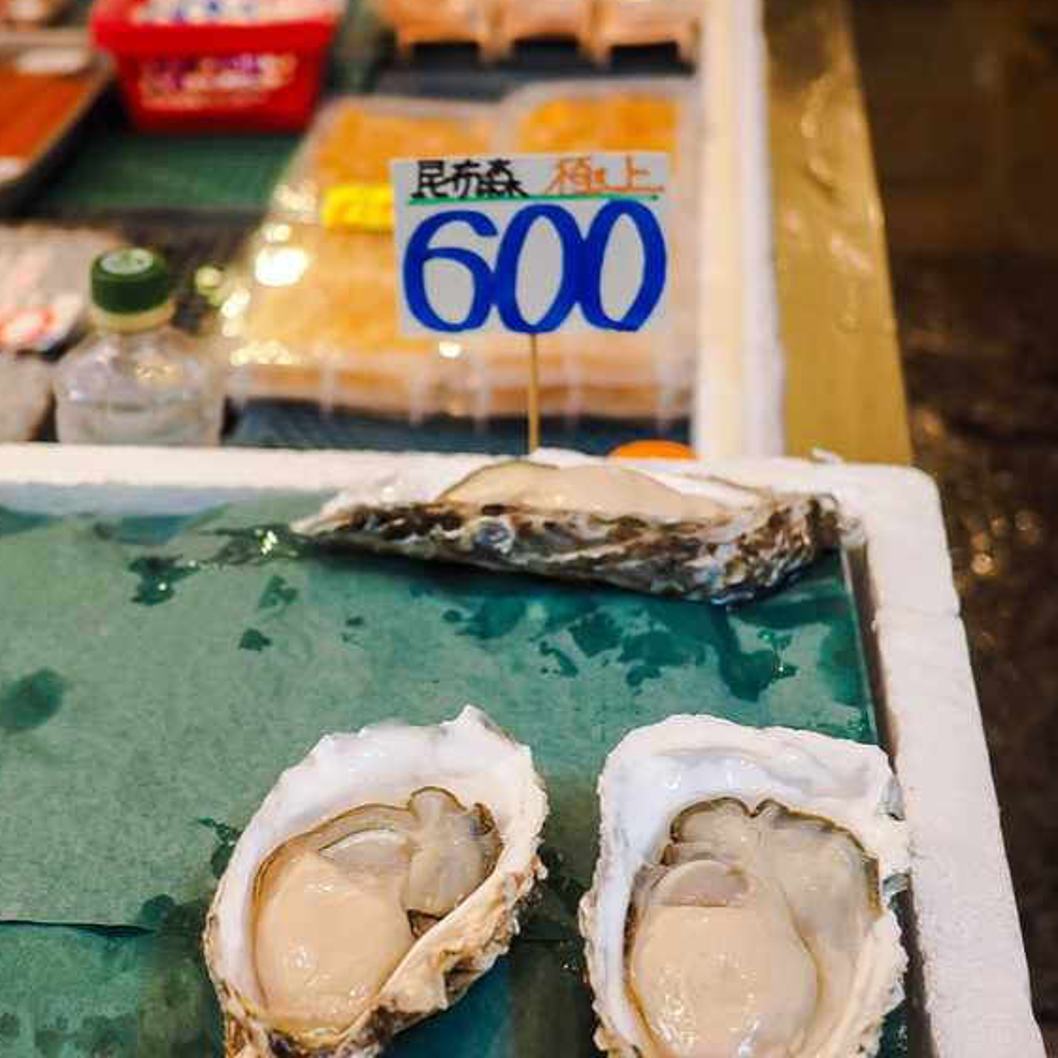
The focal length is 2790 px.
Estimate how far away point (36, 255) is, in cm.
121.6
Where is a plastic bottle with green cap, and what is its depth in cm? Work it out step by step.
Position in the image: (138, 363)
Edge pixels: (123, 251), (148, 442)
Span in pixels = √((148 - 123)² + (442 - 251)²) = 193 px
True span ≈ 7.2 cm
Distance = focal length · true span / span in pixels = 2790 · 7.2 / 193 = 104.1 cm
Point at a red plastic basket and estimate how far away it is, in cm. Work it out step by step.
Position in the image: (208, 61)
Edge pixels: (91, 27), (317, 93)
Span in pixels = √((317 - 91)² + (93 - 27)²) = 235 px
True span ≈ 11.2 cm
Distance = focal length · true span / span in pixels = 2790 · 11.2 / 235 = 133.0 cm
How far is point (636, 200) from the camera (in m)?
0.934
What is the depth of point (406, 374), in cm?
110.8
